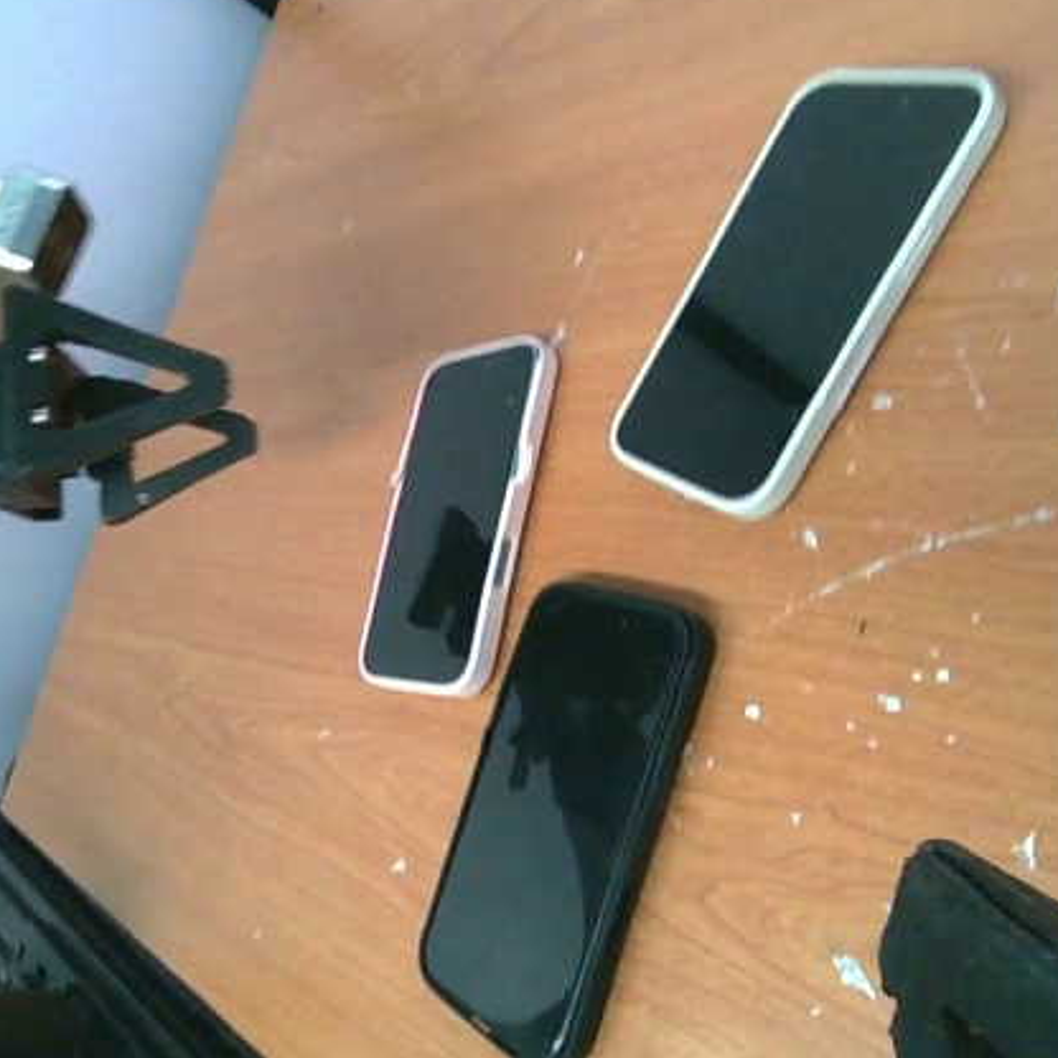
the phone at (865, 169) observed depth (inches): 12.4
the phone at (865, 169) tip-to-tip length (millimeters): 152
